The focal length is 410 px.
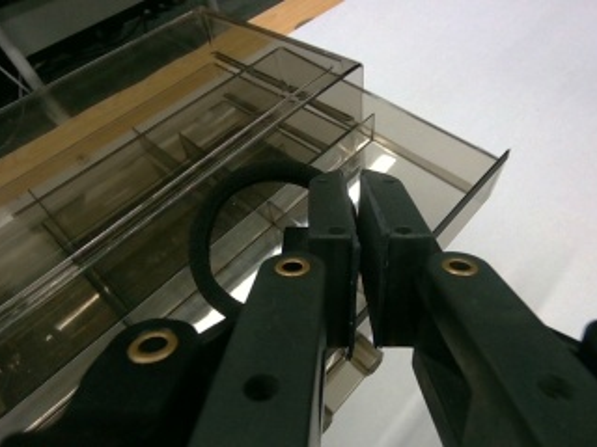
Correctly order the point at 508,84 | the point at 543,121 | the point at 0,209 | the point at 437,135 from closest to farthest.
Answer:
the point at 437,135 < the point at 0,209 < the point at 543,121 < the point at 508,84

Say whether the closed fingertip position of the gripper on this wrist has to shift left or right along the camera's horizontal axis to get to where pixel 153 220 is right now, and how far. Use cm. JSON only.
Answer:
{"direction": "left", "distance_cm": 7.5}

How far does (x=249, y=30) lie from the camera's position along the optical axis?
23.9 cm

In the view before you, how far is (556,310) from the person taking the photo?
0.214 m

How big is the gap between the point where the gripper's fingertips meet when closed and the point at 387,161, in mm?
105

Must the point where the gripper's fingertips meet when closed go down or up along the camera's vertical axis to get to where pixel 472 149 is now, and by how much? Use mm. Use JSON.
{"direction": "up", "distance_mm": 33}

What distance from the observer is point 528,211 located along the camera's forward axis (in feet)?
0.842

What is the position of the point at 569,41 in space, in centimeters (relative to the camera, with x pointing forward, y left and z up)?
(36.3, -25.6, 17.1)

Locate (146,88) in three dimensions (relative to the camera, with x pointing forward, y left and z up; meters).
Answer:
(0.261, 0.095, 0.085)

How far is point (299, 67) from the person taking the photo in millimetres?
219

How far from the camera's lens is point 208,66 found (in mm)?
280

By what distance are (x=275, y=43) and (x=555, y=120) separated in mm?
229

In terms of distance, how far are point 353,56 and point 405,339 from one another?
0.369 m

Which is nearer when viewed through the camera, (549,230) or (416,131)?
(416,131)

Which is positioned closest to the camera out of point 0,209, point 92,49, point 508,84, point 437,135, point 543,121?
point 437,135

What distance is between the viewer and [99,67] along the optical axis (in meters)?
0.240

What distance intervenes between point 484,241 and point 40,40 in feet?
6.164

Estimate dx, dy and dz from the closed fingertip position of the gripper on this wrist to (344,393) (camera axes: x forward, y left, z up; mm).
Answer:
(19, 2, -53)

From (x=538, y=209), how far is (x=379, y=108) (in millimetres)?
142

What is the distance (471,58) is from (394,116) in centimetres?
23.9

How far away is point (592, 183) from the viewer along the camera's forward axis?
262 mm

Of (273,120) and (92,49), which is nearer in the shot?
(273,120)

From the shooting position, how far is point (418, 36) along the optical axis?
0.406 m

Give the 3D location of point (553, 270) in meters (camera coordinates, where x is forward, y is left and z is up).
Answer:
(0.228, -0.150, -0.028)

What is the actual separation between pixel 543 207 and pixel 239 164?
202mm

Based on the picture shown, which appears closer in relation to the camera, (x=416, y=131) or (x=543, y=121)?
(x=416, y=131)

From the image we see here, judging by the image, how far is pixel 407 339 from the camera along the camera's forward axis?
8.5 centimetres
